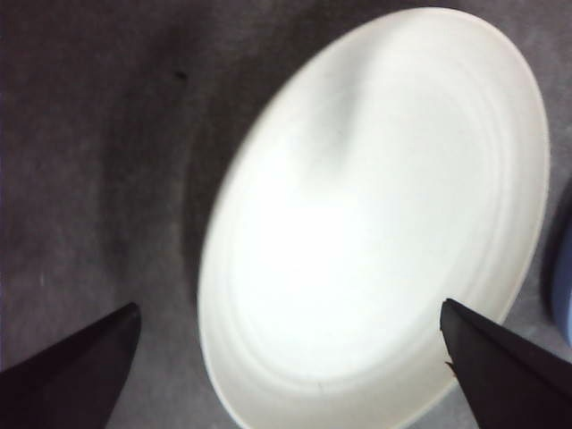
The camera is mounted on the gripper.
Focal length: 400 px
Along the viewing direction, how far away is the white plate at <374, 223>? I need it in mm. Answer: about 200mm
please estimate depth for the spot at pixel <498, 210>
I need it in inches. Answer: about 9.4in
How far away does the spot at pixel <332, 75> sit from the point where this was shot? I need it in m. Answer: about 0.156m
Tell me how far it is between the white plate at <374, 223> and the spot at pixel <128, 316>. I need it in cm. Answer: about 12.4cm
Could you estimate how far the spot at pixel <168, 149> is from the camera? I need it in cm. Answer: about 14.2cm
